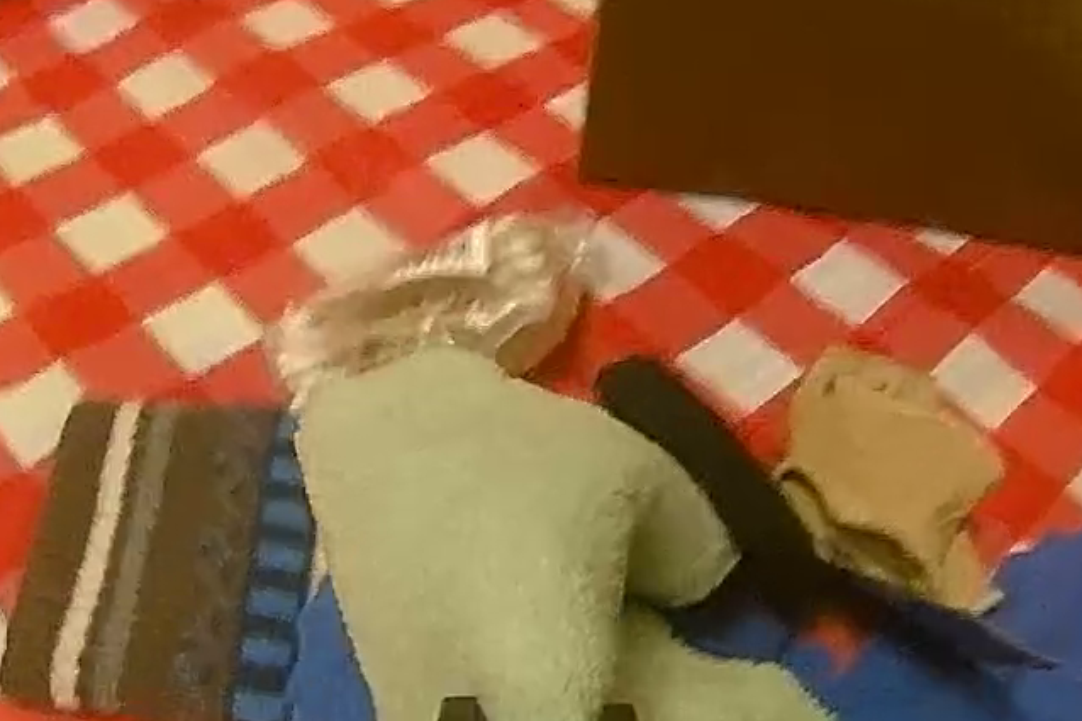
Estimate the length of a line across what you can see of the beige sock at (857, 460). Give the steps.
Physical size ≈ 5.1 cm
Endpoints: (784, 435), (979, 503)
Apparent size = √((979 - 784)² + (503 - 435)²) = 207 px
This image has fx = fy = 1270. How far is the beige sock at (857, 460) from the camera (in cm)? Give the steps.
Depth = focal length × physical size / apparent size = 1270 × 5.1 / 207 = 31.3 cm
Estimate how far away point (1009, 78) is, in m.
0.356
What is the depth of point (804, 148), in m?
0.386
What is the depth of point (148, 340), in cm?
34.7
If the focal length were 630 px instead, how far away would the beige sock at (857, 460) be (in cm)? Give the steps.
Depth = focal length × physical size / apparent size = 630 × 5.1 / 207 = 15.5 cm
